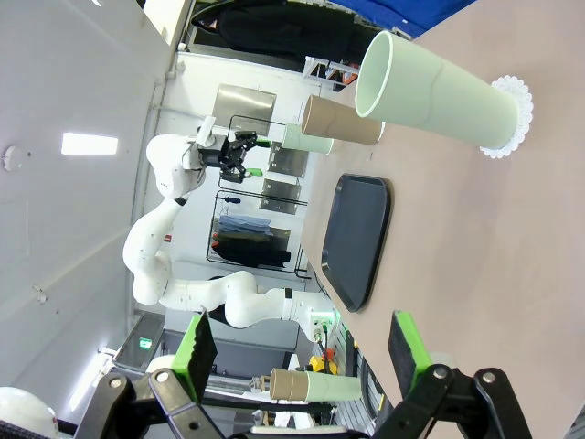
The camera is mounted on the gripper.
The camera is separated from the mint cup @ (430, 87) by 25 cm.
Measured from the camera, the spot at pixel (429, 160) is 46 cm away.
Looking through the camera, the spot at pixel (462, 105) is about 26 cm away.
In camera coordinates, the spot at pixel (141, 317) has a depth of 471 cm.
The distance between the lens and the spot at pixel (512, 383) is 23 cm.
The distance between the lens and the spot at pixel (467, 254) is 34 cm.
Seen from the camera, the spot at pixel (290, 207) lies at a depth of 444 cm.
